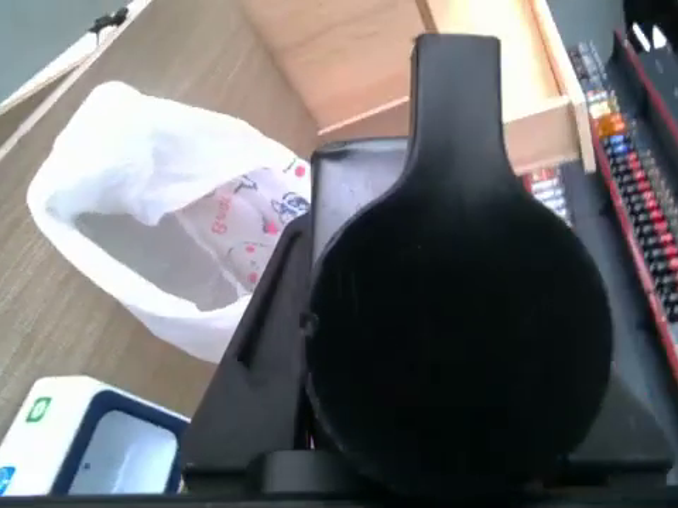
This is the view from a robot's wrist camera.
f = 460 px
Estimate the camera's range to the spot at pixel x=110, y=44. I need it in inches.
18.0
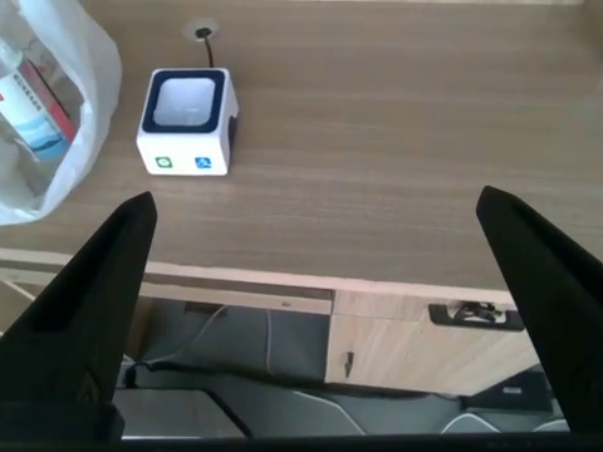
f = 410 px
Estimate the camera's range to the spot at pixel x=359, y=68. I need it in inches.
22.5
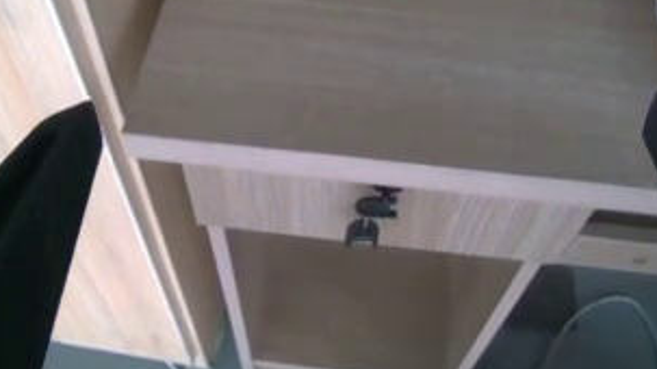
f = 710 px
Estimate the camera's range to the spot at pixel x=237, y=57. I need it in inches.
18.6
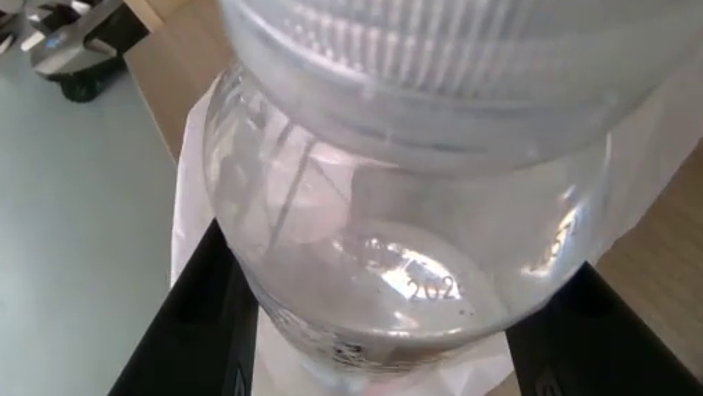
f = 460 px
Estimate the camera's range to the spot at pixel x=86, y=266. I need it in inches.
55.3
